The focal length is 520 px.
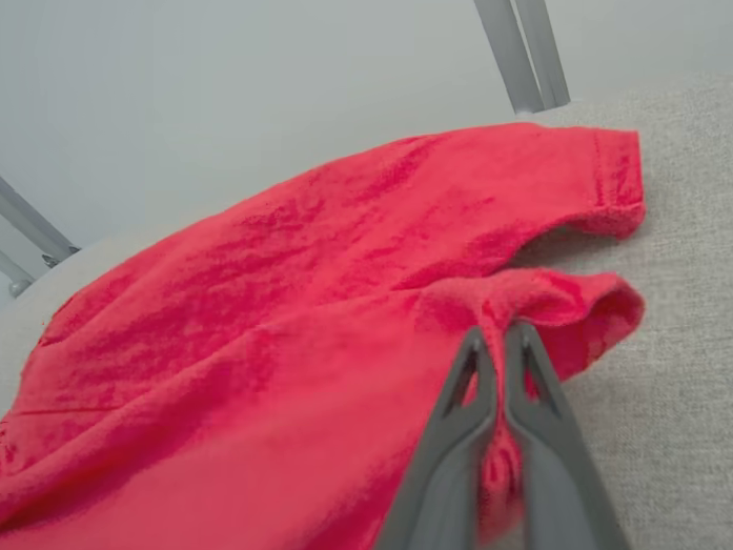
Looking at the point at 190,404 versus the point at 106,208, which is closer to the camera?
the point at 190,404

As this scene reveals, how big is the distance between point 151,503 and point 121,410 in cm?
4.1

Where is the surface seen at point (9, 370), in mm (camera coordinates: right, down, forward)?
(-253, 70, 424)

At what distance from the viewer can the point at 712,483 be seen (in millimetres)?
117

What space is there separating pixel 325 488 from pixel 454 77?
1.999ft

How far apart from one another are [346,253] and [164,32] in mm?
669

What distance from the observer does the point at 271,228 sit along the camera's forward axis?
0.265 m

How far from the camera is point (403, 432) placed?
0.144 metres

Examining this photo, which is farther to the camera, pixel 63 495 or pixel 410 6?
pixel 410 6

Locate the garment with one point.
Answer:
[260, 309]

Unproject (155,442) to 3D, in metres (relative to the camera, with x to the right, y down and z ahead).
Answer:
(-0.078, 0.063, 0.212)

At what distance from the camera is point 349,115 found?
0.754 m

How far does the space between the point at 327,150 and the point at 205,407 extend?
0.640 m

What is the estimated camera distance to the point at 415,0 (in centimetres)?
61.2

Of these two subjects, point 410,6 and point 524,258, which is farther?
point 410,6

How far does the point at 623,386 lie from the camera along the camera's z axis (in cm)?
15.0

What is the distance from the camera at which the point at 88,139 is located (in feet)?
3.202

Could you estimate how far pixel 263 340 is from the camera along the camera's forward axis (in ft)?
0.686
